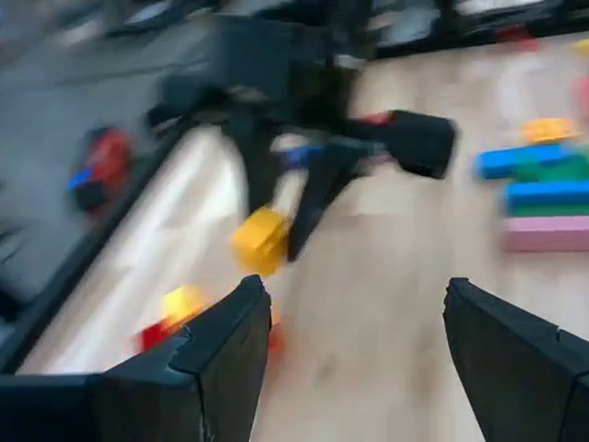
(1) Please tell me the depth of the surface at column 422, row 80 as seen from the camera.
Solution: 0.516 meters
(2) What's the camera depth reading for the surface at column 480, row 391?
Solution: 0.082 meters
(3) Could you figure out which of the surface at column 75, row 107 and the surface at column 249, row 238 is farther away?
Solution: The surface at column 75, row 107
(4) Tell me if the surface at column 561, row 211 is farther away than the surface at column 566, row 135.
Solution: No
(5) Find the real distance, not the image one, between the surface at column 566, row 135 and the surface at column 480, row 391.
Solution: 0.358 meters
(6) So how far away from us is the surface at column 513, row 127 in this picture?
Solution: 0.402 meters
